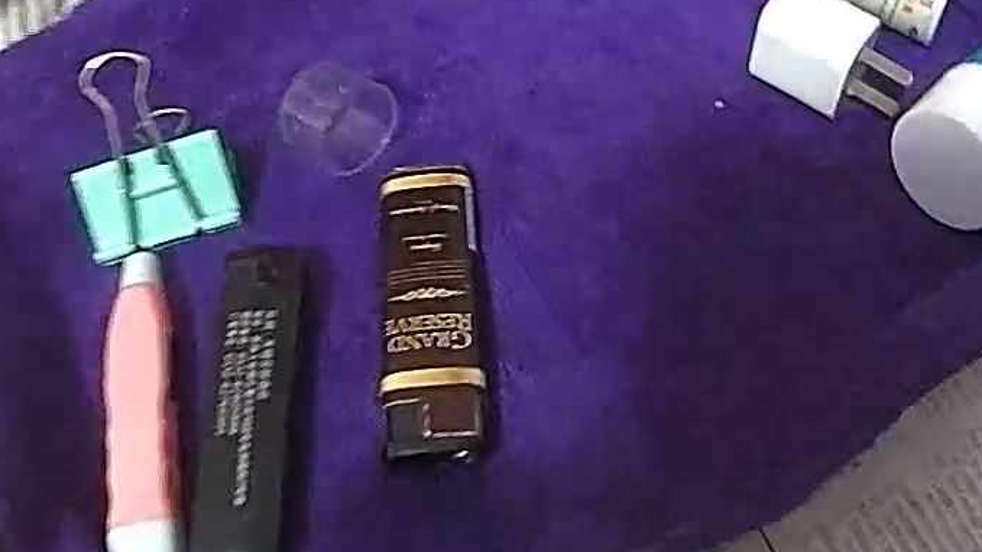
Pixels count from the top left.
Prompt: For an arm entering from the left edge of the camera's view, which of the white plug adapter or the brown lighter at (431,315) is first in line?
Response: The brown lighter

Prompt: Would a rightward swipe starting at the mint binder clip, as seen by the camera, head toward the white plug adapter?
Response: Yes

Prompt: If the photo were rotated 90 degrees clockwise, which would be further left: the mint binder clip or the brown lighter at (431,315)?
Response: The brown lighter

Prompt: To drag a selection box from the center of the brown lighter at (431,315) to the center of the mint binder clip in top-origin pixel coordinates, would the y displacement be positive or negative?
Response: Negative

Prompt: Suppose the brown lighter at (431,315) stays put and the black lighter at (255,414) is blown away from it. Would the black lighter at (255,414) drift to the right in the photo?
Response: No

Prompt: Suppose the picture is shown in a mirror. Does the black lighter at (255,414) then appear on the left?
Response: No

